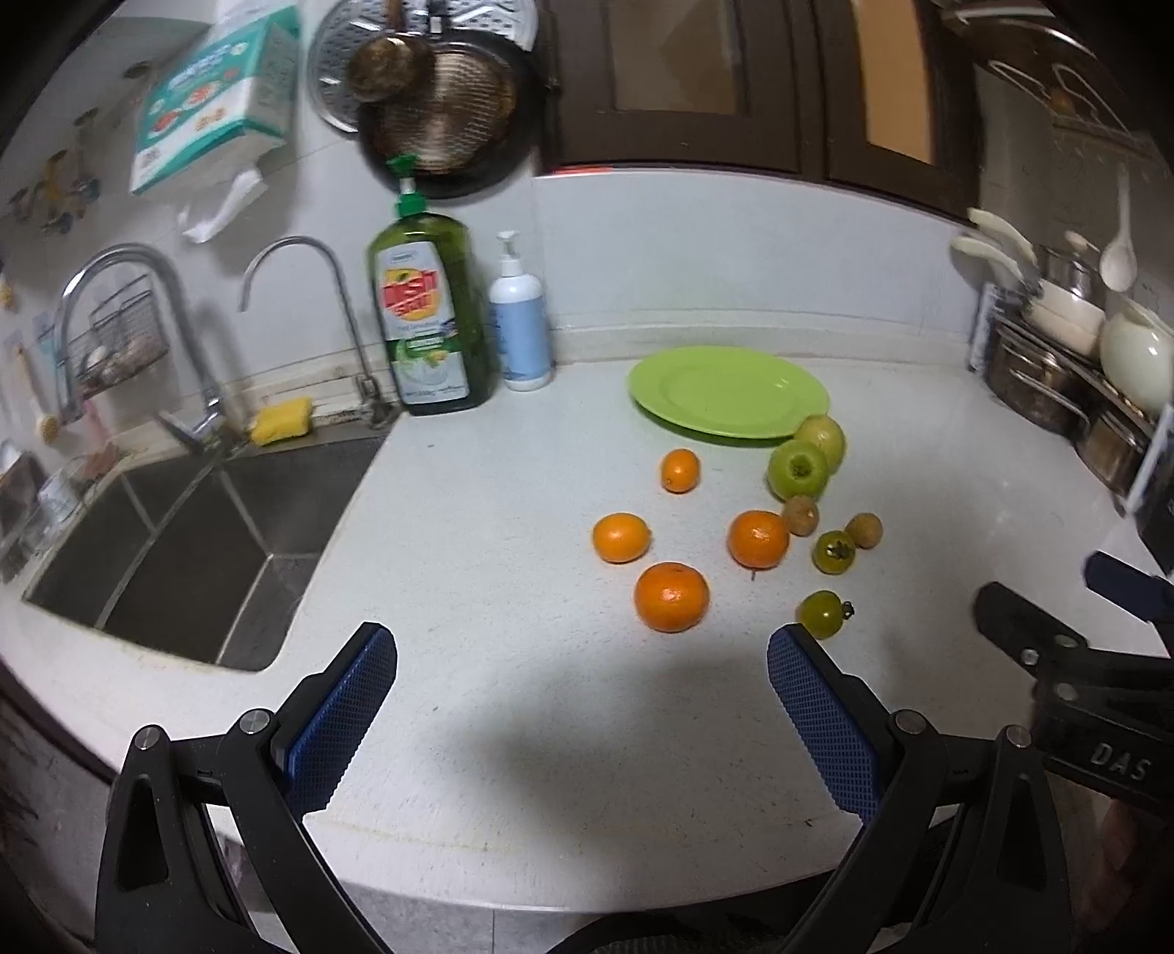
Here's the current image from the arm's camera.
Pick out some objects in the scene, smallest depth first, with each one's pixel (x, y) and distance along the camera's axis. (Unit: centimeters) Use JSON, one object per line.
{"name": "green tomato", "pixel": [822, 613], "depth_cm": 22.8}
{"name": "green tomato", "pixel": [833, 552], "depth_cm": 26.3}
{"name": "green apple", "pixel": [797, 467], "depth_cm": 31.3}
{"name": "green apple", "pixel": [822, 431], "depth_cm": 33.8}
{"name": "green dish soap bottle", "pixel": [427, 301], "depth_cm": 41.0}
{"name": "green plate", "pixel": [723, 391], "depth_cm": 48.1}
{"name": "metal faucet", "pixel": [216, 433], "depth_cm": 49.3}
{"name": "metal faucet", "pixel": [376, 410], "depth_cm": 51.5}
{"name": "yellow sponge", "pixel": [290, 419], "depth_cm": 52.5}

